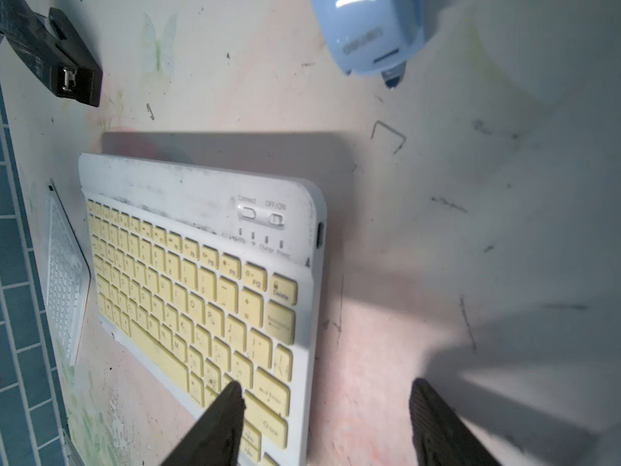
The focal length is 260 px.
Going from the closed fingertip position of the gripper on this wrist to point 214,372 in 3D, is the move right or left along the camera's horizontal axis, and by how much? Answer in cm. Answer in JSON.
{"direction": "left", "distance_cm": 5.8}

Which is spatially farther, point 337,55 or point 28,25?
point 28,25

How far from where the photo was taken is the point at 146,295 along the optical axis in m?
0.190

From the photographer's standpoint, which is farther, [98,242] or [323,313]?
[98,242]

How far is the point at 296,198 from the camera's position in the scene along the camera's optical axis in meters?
0.099

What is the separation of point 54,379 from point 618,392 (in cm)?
86.9

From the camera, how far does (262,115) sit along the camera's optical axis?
0.127 meters

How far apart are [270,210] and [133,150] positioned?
17.2 cm

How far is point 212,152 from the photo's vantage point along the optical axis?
153mm

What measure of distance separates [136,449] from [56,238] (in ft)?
0.966

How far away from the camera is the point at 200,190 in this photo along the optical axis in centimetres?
13.3

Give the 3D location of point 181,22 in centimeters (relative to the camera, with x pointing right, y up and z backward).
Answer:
(-7.4, 11.3, -15.7)

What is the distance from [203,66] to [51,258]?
1.531 feet

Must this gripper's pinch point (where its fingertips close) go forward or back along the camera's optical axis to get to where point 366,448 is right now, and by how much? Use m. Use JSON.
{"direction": "forward", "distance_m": 0.021}

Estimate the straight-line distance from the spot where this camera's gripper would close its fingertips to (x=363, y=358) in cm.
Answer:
2.5

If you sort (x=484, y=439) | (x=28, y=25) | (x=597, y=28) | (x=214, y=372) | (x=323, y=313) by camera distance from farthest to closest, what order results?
1. (x=28, y=25)
2. (x=214, y=372)
3. (x=323, y=313)
4. (x=484, y=439)
5. (x=597, y=28)

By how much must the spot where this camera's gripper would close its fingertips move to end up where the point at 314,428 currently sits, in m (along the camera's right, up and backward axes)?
(-0.002, -0.040, -0.038)

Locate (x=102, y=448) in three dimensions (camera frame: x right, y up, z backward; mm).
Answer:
(-326, -315, -411)

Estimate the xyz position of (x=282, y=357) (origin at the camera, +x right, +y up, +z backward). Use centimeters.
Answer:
(-1.2, -5.0, -11.2)

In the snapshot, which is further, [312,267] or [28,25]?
[28,25]

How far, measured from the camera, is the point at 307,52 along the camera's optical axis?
0.109 meters

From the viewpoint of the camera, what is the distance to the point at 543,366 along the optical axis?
7.4 cm

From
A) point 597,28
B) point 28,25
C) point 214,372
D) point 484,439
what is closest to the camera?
point 597,28

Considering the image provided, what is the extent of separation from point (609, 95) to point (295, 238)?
0.093 m

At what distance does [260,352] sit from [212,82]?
134mm

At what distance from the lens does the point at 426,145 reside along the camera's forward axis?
3.39 inches

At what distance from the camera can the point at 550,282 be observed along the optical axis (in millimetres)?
71
